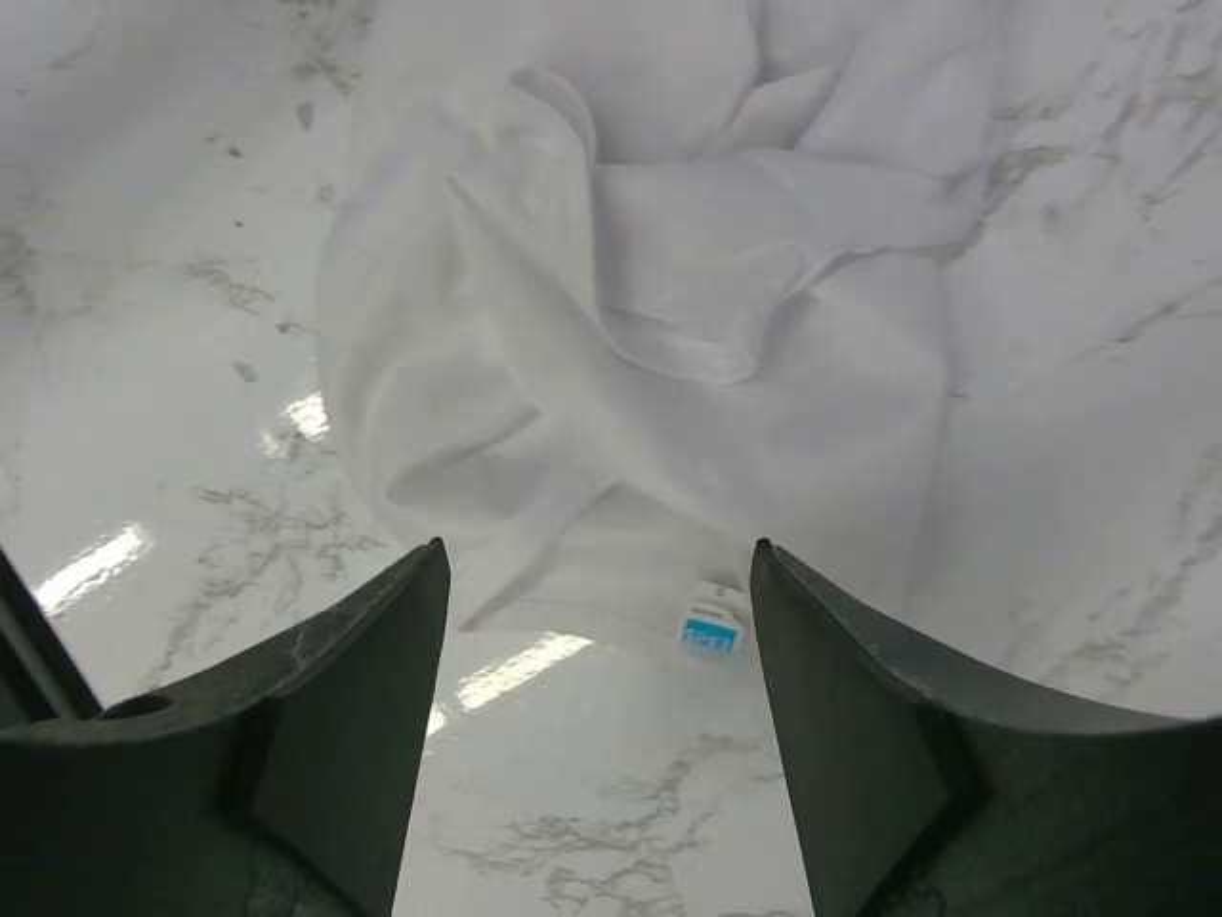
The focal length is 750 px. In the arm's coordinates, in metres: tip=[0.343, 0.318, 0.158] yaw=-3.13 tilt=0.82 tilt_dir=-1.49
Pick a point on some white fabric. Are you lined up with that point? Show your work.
White fabric: at (634, 304)
Going straight down, the gripper lands at: (626, 494)
Offset right in the image ≈ 0.004 m
Offset up in the image ≈ 0.073 m
Image right, in the arm's axes = (cos(yaw), sin(yaw)) = (cos(-3.13), sin(-3.13)) = (-1.000, -0.012)
Image up, in the arm's axes = (-sin(yaw), cos(yaw)) = (0.012, -1.000)
Move = offset right × image right + offset up × image up = 0.004 × (-1.000, -0.012) + 0.073 × (0.012, -1.000) = (-0.003, -0.073) m
Target = tip + move = (0.343, 0.318) + (-0.003, -0.073) = (0.340, 0.245) m
Distance to move = √((-0.003)² + (-0.073)²) = 0.073 m
Lined up (within 0.02 m)? 0.073 ≥ 0.02, so no
